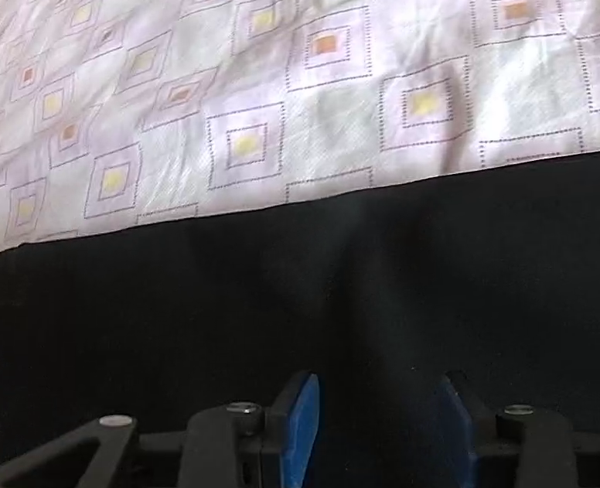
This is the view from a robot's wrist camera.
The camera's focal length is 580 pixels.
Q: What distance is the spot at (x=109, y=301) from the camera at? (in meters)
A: 0.251 meters.
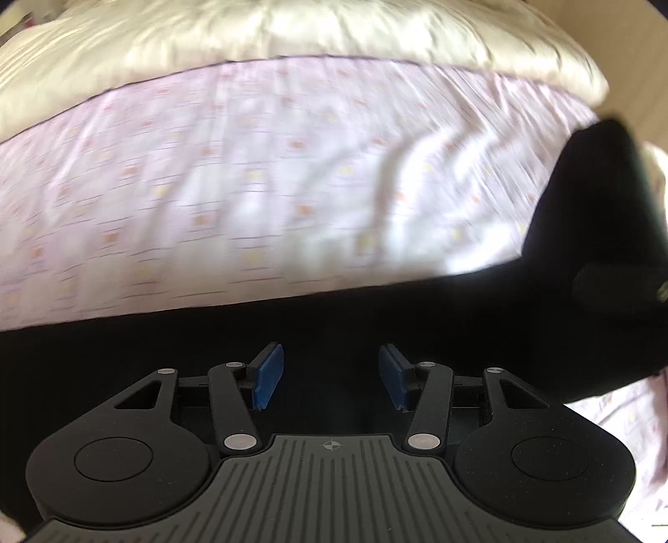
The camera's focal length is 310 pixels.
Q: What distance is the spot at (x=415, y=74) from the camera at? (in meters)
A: 0.393 meters.
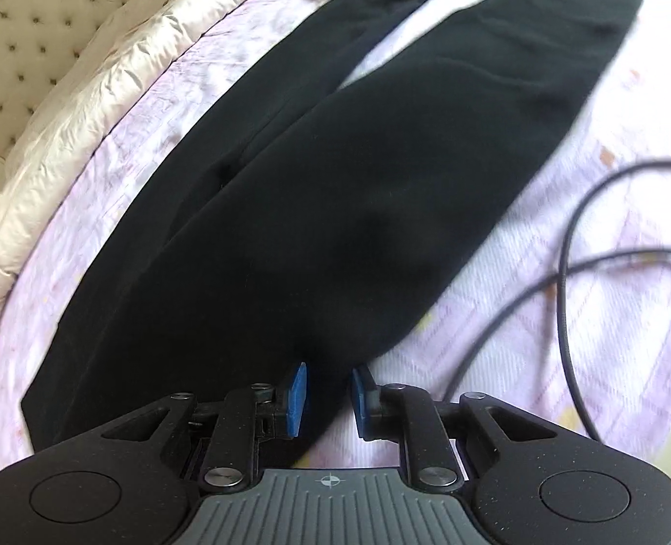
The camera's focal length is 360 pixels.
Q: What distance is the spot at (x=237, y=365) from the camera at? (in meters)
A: 0.161 meters.
